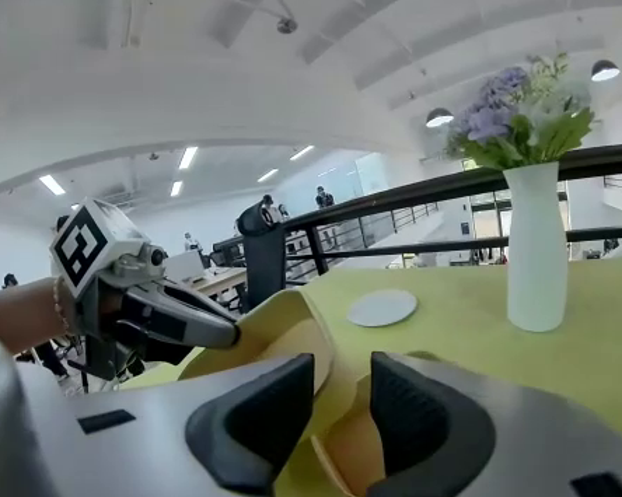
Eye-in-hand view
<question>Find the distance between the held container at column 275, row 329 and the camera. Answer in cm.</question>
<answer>19.9 cm.</answer>
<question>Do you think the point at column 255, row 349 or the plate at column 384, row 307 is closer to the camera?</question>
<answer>The point at column 255, row 349.</answer>
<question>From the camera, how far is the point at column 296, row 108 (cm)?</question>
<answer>297.5 cm.</answer>
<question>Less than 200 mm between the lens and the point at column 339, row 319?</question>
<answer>No.</answer>
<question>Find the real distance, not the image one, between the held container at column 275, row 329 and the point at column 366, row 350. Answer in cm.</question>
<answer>19.3 cm.</answer>
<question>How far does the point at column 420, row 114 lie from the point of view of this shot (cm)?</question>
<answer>423.7 cm.</answer>
